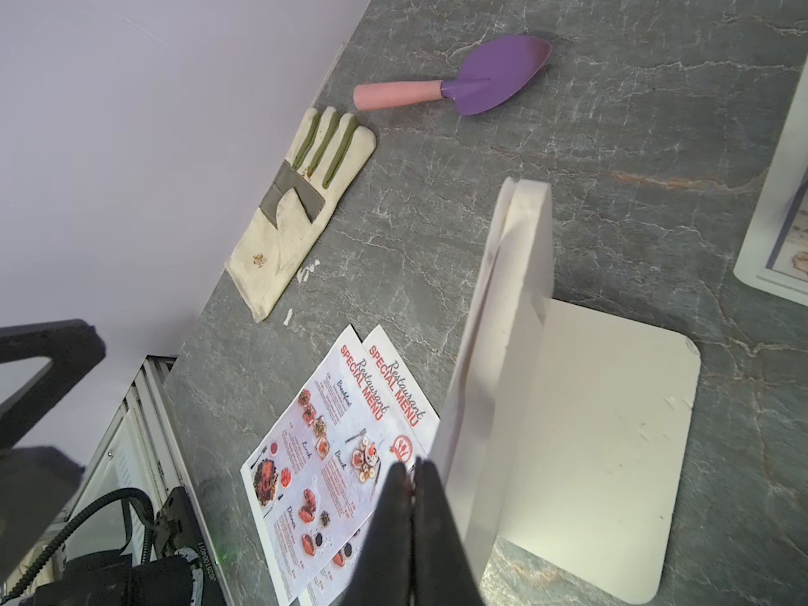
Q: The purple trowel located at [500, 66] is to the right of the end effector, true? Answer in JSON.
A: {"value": true}
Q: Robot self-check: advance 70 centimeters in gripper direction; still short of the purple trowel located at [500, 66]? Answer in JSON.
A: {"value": false}
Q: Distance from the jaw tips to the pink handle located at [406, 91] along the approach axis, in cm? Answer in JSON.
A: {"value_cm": 39.1}
